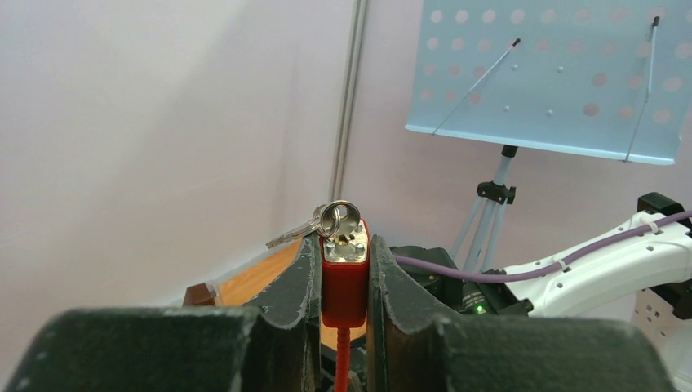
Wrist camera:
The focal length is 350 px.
How far from the camera would you say point x=277, y=158 is in cm?
85.6 centimetres
Looking at this photo, what's the depth of point x=353, y=55 in cm?
92.5 centimetres
What is the depth value of point x=498, y=39 in cm?
55.9 centimetres
20 centimetres — is point x=624, y=262 closer than that to the camera?
no
Camera-to-point x=62, y=308 range in cm?
55.6 centimetres
What distance is there between point x=130, y=65 and point x=62, y=308 in cm?
39.8 centimetres
Would you say point x=130, y=65 is behind point x=205, y=51, depth-wise, from the camera's view?
no
